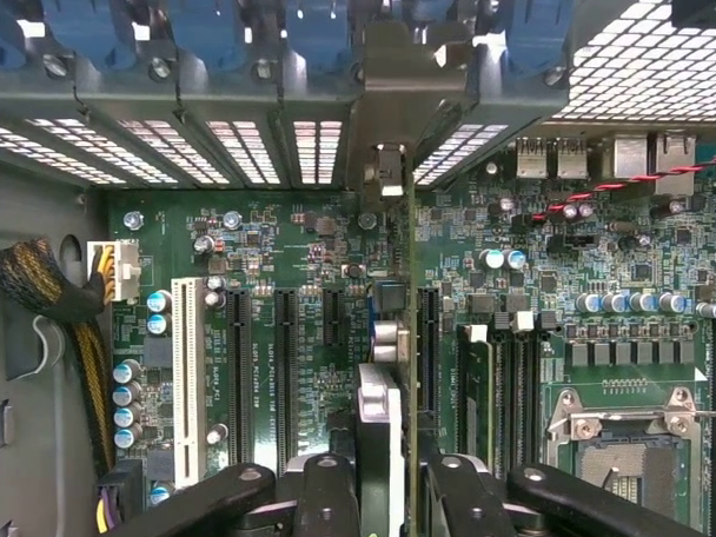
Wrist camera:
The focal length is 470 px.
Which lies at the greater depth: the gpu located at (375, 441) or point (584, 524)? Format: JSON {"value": "gpu located at (375, 441)"}
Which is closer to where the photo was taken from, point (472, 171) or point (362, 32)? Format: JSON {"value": "point (362, 32)"}
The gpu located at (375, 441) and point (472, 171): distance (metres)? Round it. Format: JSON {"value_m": 0.13}
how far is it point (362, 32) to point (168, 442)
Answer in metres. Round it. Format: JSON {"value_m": 0.18}
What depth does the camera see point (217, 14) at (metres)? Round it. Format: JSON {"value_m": 0.08}
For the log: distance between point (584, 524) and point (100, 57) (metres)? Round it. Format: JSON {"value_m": 0.13}
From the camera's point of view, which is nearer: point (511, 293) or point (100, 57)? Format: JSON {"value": "point (100, 57)"}
